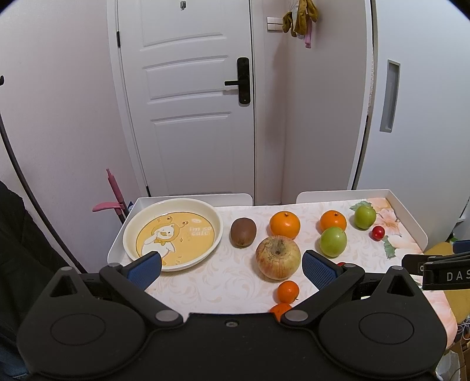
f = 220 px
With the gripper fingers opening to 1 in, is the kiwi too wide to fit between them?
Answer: Yes.
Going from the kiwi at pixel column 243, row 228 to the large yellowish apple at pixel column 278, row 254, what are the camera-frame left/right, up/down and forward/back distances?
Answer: 1.9 in right; 1.3 in down; 3.4 in back.
